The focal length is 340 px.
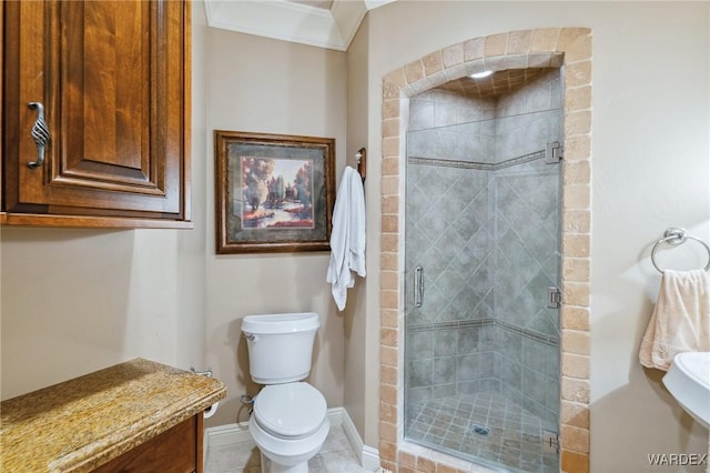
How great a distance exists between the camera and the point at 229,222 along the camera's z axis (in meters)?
2.21

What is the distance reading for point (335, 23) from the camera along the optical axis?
7.62 feet

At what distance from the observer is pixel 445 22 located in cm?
176

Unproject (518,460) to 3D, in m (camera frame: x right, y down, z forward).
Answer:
(0.88, 1.21, 1.83)

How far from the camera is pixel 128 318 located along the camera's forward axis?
1.13 metres

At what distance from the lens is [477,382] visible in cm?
263

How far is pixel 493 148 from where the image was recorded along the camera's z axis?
98.1 inches

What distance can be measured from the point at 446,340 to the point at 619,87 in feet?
6.03

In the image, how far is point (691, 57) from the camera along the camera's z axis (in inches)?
54.5

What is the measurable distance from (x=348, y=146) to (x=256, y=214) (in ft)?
2.58

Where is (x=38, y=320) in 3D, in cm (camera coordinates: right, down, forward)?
(-85, 22, 91)

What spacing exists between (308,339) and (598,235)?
1.63m

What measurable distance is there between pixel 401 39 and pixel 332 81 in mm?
662

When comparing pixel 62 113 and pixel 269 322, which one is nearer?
pixel 62 113

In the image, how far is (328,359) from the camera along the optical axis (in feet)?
7.91

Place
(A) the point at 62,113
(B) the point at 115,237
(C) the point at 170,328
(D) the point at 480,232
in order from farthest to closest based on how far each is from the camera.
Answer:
(D) the point at 480,232 > (C) the point at 170,328 > (B) the point at 115,237 > (A) the point at 62,113

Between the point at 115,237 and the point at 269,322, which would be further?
the point at 269,322

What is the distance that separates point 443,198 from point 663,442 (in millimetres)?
1675

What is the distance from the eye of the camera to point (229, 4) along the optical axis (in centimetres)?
213

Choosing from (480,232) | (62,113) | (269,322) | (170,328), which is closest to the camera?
(62,113)

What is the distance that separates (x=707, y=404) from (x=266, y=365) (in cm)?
191

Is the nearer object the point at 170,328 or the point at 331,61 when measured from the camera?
the point at 170,328

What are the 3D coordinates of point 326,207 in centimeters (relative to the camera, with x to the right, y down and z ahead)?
(-20, -21, 239)
